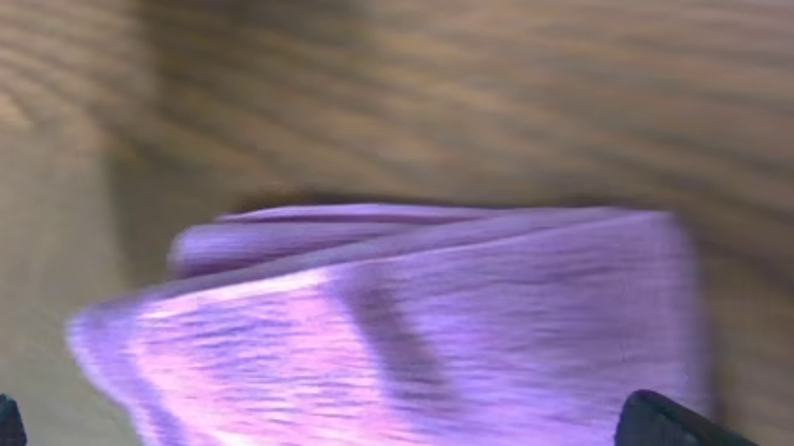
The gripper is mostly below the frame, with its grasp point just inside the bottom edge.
left/right shift for the cloth at 382,363	right: 2 centimetres
camera range to the cloth at 382,363	17 centimetres
